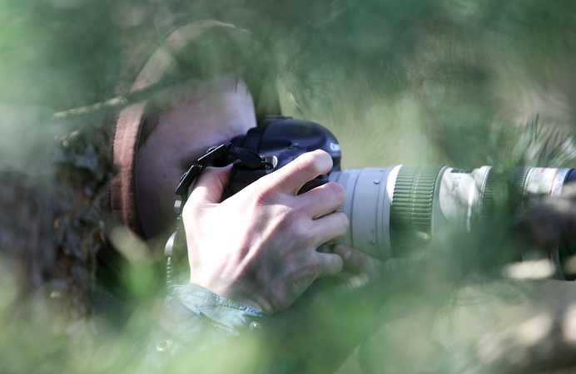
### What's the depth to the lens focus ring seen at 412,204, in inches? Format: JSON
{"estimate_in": 26.6}

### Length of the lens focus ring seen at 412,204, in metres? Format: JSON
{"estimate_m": 0.080}

